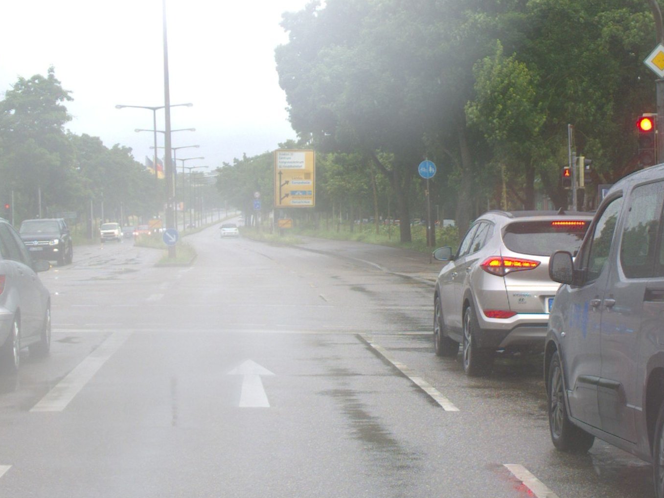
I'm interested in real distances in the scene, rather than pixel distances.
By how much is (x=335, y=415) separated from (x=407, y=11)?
55829 mm

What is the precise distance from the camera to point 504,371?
15.9 m

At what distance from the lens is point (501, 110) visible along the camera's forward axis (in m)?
56.2

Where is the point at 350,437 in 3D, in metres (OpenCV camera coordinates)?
(0.12, 1.29, 11.54)

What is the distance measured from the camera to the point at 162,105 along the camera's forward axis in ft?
188

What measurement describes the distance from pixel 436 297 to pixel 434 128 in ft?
192

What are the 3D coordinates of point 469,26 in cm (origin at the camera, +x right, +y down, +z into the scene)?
(507, -816, 6191)

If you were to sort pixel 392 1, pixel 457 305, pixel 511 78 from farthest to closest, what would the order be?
1. pixel 392 1
2. pixel 511 78
3. pixel 457 305

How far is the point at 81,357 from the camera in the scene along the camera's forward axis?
1850 cm

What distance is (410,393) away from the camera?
1444cm

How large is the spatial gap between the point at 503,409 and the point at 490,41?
49.3 meters

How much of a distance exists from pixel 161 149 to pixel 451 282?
42560mm

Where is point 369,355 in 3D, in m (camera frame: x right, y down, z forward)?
(0.43, 1.20, 19.01)

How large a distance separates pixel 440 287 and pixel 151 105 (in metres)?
42.1

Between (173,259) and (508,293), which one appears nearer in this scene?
(508,293)

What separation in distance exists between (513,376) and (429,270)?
1.27 metres

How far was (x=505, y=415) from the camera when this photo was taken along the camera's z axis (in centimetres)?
1320

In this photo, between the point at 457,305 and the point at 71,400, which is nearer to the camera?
the point at 71,400

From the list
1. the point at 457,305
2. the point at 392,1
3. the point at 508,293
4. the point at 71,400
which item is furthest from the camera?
the point at 392,1

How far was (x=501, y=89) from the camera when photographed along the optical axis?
183 ft

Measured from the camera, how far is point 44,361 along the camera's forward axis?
1613cm

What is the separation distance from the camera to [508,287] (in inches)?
623
